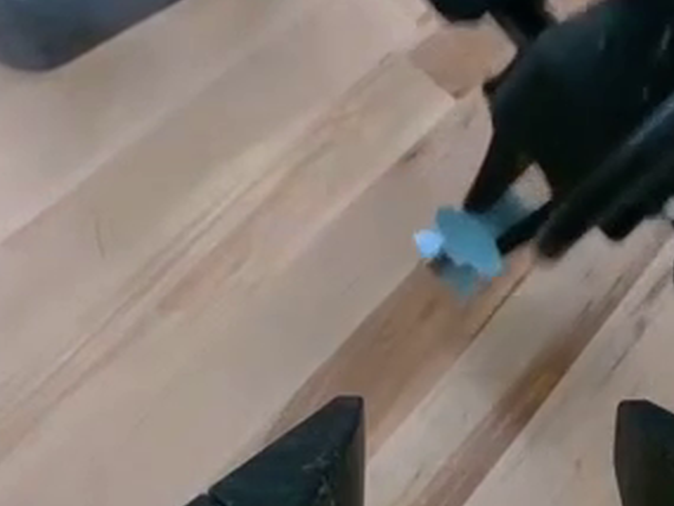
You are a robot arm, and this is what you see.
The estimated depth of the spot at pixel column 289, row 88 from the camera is 39.7 centimeters.
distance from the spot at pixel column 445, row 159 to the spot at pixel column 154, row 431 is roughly 19.4 centimeters
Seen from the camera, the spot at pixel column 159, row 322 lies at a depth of 34.1 centimeters.
